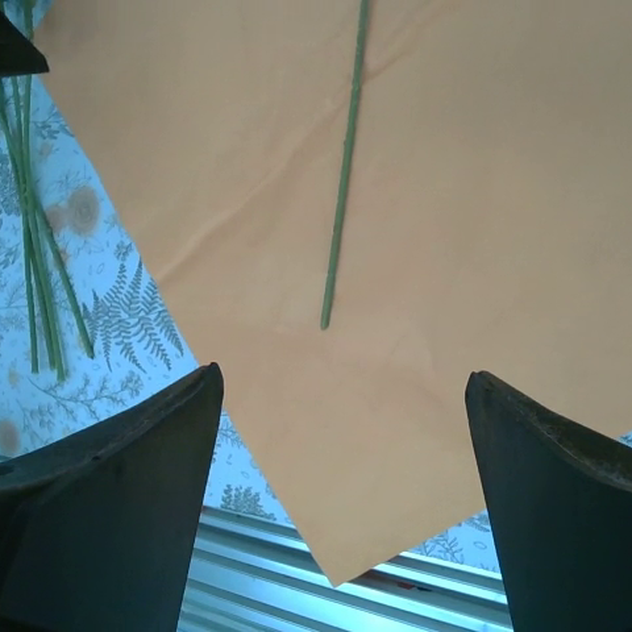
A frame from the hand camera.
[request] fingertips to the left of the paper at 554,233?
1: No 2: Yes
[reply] 2
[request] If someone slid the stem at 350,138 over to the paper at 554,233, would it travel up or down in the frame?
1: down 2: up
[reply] 1
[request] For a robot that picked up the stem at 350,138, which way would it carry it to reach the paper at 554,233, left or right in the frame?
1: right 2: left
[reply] 1
